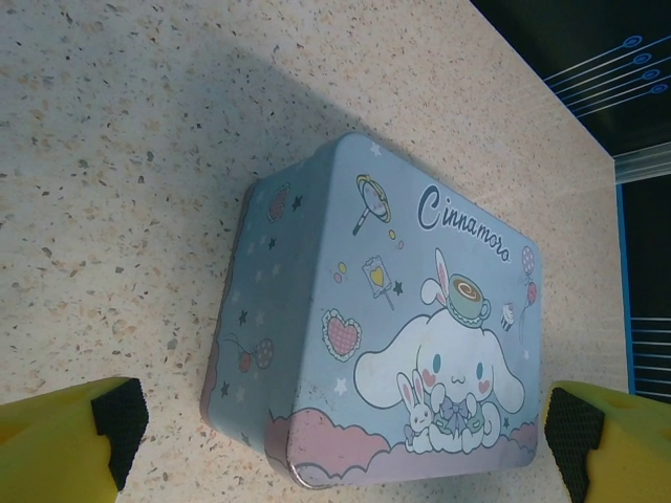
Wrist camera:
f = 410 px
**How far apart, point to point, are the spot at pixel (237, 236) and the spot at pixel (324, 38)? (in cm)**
14.8 centimetres

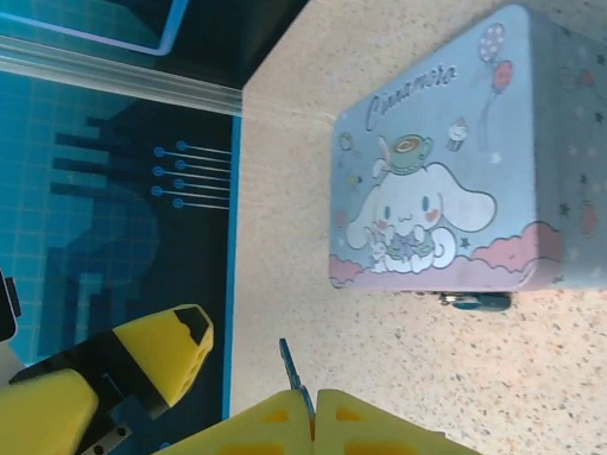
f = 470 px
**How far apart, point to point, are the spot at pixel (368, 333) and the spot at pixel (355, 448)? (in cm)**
35.7 centimetres

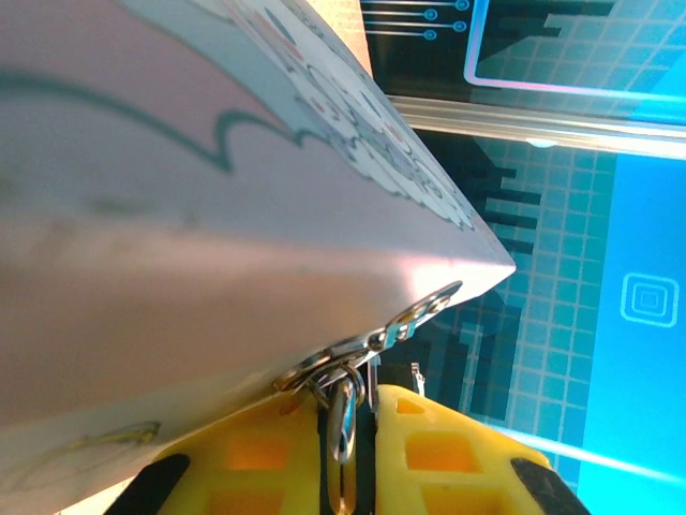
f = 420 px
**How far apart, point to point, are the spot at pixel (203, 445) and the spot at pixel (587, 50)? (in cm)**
67.8 centimetres

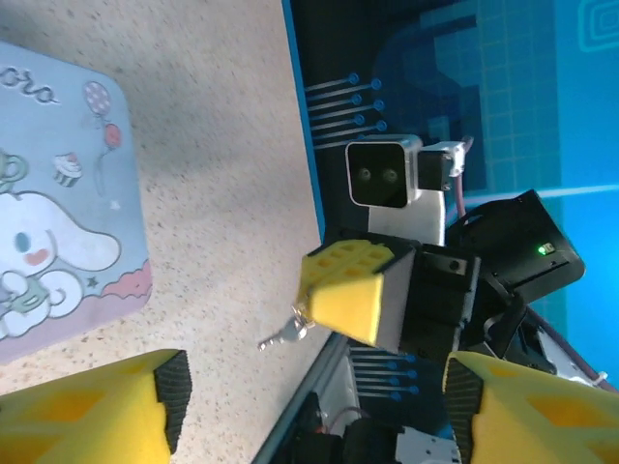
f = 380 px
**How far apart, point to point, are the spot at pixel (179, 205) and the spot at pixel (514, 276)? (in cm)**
28.9 centimetres

